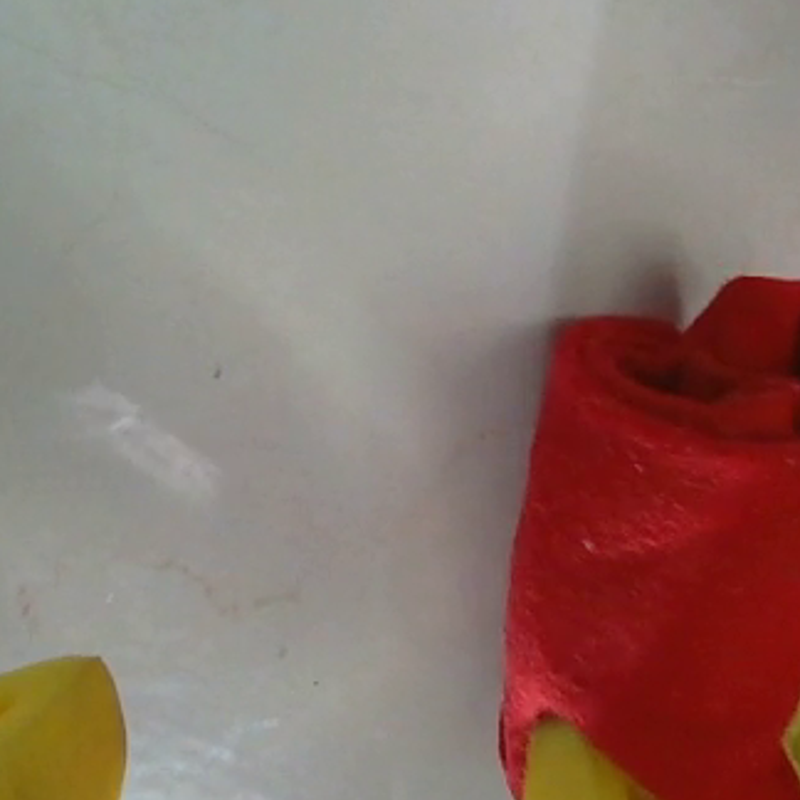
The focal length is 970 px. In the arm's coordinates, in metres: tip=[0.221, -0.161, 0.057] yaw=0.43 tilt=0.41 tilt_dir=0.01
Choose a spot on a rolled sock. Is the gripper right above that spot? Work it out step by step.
Rolled sock: at (695, 571)
Going straight down, the gripper lands at: (342, 444)
Error right in the image ≈ 0.031 m
Error up in the image ≈ -0.002 m
Image right, in the arm's axes = (cos(yaw), sin(yaw)) = (cos(0.43), sin(0.43)) = (0.909, 0.417)
Image up, in the arm's axes = (-sin(yaw), cos(yaw)) = (-0.417, 0.909)
Move = error right × image right + error up × image up = 0.031 × (0.909, 0.417) + (-0.002) × (-0.417, 0.909) = (0.029, 0.011) m
Goal = tip + move = (0.221, -0.161) + (0.029, 0.011) = (0.250, -0.150) m
Length of the move = √(0.029² + 0.011²) = 0.031 m
Lined up (within 0.02 m)? 0.031 ≥ 0.02, so no
